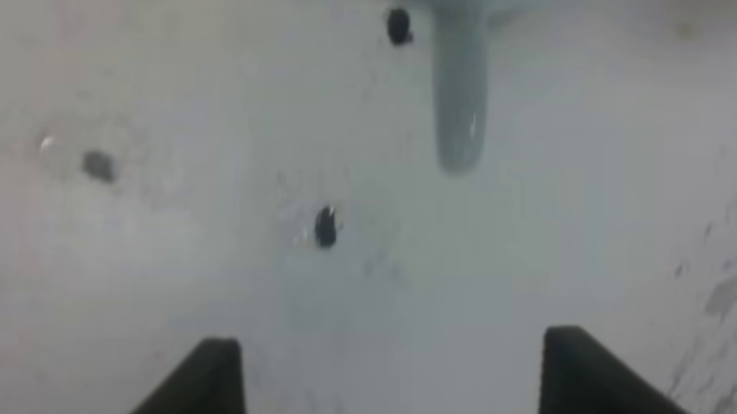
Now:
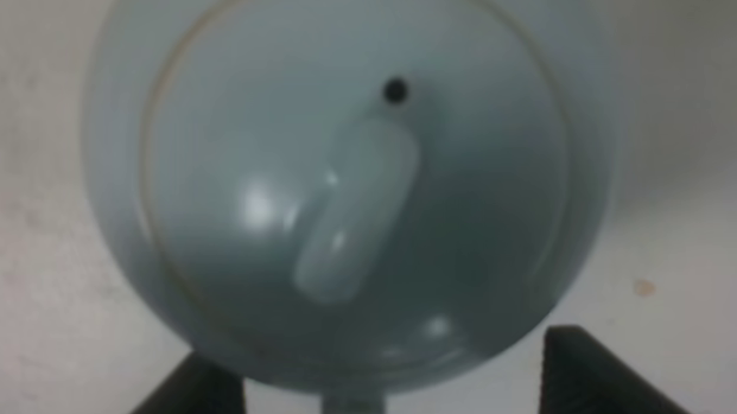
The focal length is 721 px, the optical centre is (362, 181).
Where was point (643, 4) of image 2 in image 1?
out of view
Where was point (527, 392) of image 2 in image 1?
[579, 137]
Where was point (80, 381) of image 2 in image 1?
[212, 122]
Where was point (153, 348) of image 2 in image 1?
[271, 94]
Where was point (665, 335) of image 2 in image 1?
[701, 85]
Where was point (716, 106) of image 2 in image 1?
out of view
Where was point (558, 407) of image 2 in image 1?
on the gripper
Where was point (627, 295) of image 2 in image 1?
[669, 49]
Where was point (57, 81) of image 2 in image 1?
out of view
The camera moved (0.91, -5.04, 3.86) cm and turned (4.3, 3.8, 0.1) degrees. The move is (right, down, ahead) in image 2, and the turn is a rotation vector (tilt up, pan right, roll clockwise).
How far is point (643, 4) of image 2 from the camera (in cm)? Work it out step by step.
In image 1: out of view, so can't triangulate
Depth ≈ 15.9 cm
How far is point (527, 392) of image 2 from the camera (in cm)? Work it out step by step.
In image 1: (579, 137)
Lens distortion: small
With the camera's turn undone = (579, 137) rotated by (-4.3, -3.8, -0.1) degrees = (527, 191)
Parallax in y = 191 - 392 = -201 px
Pixels from centre = 191 - 181 = 10 px
Depth = (focal length * move down - pixels from centre * move ahead) / parallax = (721 * (-5.04) - 10 * 3.86) / (-201) = (-3633.84 - 38.6) / (-201) = -3672.44 / (-201) = 18.3 cm
